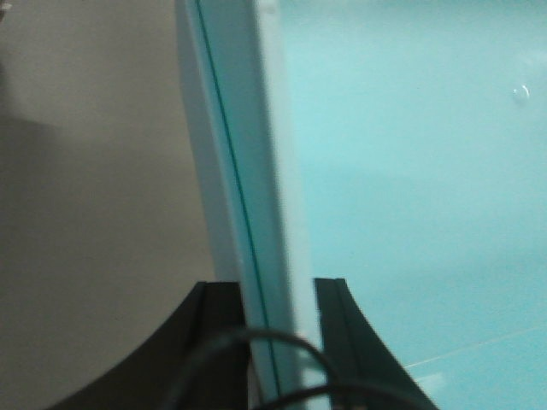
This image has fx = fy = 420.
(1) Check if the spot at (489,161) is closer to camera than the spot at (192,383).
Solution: No
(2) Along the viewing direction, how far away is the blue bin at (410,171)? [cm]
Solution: 20.4 centimeters
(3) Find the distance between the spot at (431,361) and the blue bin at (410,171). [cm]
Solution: 9.3 centimeters
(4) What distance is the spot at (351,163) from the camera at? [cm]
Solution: 19.4 centimeters
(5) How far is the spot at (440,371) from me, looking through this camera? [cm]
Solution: 20.9 centimeters
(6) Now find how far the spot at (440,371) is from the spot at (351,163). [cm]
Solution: 11.2 centimeters
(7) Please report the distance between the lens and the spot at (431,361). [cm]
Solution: 20.8 centimeters
